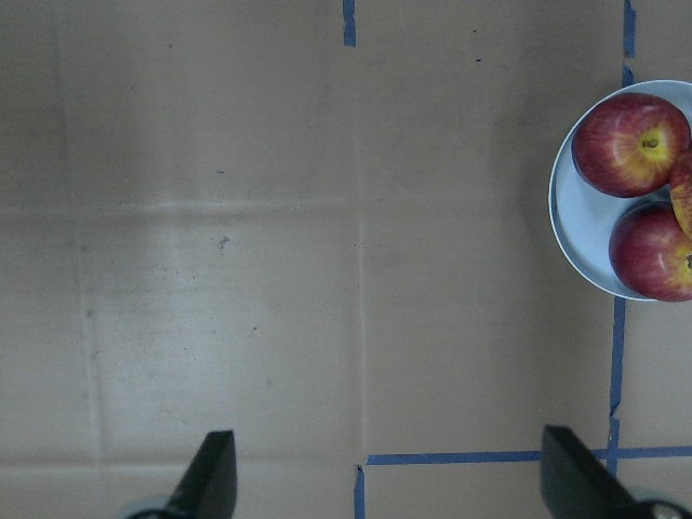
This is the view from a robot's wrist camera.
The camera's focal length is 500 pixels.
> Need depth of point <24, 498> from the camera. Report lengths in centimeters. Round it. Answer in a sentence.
From the lens, point <24, 498> is about 47 centimeters away.
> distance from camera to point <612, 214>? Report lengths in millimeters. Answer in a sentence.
The camera sees point <612, 214> at a depth of 431 millimeters.
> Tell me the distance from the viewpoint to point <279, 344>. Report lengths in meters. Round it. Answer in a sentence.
Point <279, 344> appears at a camera distance of 0.45 meters.
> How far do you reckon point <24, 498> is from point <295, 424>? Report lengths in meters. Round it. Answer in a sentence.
The distance from point <24, 498> to point <295, 424> is 0.27 meters.
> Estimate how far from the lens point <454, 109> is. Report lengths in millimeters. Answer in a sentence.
Seen from the camera, point <454, 109> lies at a depth of 426 millimeters.
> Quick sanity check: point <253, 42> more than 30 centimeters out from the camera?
Yes
